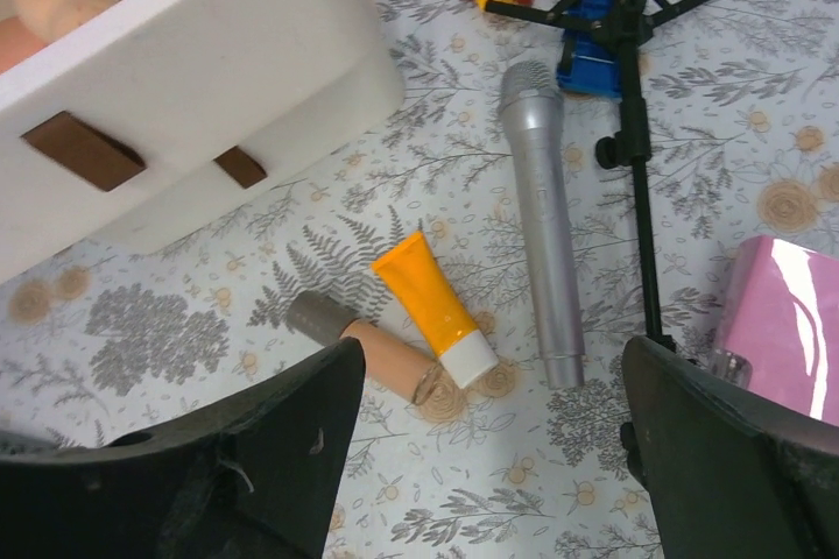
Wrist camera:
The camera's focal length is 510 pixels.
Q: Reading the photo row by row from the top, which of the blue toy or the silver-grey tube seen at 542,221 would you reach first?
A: The blue toy.
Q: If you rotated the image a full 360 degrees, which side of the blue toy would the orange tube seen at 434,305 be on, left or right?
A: Left.
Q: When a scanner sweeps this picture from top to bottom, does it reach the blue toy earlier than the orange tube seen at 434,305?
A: Yes.
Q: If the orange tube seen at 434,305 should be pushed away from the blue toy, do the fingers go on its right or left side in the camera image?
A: Right.
